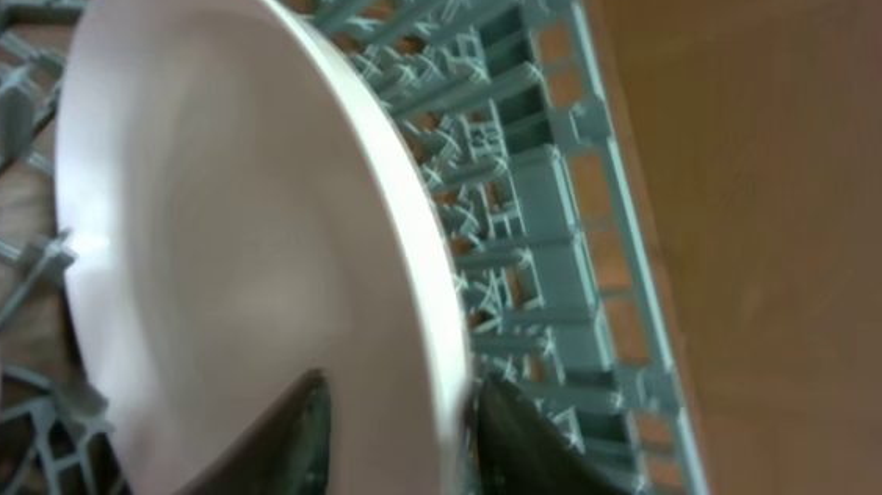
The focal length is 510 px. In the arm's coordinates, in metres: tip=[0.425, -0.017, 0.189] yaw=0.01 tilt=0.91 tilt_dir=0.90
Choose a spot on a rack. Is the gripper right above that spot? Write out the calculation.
Rack: pixel (531, 245)
Going straight down, the gripper lands at: (400, 397)
Offset right in the picture: about 0.251 m
Offset up in the picture: about 0.075 m
Picture right, in the arm's axes = (cos(yaw), sin(yaw)) = (cos(0.01), sin(0.01)) = (1.000, 0.010)
Picture up, in the arm's axes = (-sin(yaw), cos(yaw)) = (-0.010, 1.000)
Move = offset right * picture right + offset up * picture up = 0.251 * (1.000, 0.010) + 0.075 * (-0.010, 1.000) = (0.250, 0.078) m
Target = tip + move = (0.425, -0.017) + (0.250, 0.078) = (0.675, 0.061) m
Length of the move = sqrt(0.250^2 + 0.078^2) = 0.262 m
Lined up (within 0.02 m)? 0.262 >= 0.02, so no
